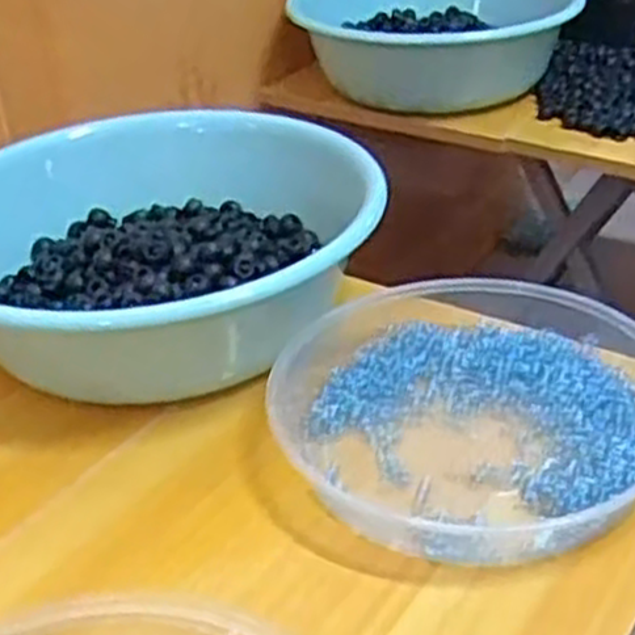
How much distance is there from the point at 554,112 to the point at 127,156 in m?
0.44

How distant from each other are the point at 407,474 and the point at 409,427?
0.132 feet

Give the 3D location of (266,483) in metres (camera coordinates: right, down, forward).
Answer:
(-0.027, 0.090, 0.545)

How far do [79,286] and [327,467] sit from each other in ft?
0.73

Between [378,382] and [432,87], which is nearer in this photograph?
[378,382]

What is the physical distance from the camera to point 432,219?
173.3 centimetres

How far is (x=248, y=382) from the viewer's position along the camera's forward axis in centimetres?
61.9

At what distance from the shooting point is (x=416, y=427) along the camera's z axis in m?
0.57

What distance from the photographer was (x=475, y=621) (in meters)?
0.46

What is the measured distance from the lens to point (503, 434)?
56.8cm

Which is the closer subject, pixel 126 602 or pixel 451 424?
pixel 126 602

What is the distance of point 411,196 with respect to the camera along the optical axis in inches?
66.67

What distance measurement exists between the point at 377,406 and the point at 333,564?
0.12 metres

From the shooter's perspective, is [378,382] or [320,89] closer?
[378,382]

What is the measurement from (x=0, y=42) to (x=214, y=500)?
1.482ft

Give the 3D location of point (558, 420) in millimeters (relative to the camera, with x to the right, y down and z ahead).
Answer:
(139, 59, 565)

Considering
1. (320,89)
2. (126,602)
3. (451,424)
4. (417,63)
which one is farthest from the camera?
(320,89)

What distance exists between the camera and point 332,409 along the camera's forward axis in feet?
1.92

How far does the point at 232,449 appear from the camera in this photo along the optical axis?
0.57m

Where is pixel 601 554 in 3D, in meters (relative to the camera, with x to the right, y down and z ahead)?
(0.141, 0.117, 0.489)

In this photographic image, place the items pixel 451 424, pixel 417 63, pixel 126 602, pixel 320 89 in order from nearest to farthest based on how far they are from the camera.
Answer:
1. pixel 126 602
2. pixel 451 424
3. pixel 417 63
4. pixel 320 89

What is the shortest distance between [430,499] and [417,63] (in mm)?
519

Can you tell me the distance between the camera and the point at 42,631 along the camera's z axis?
0.46 meters
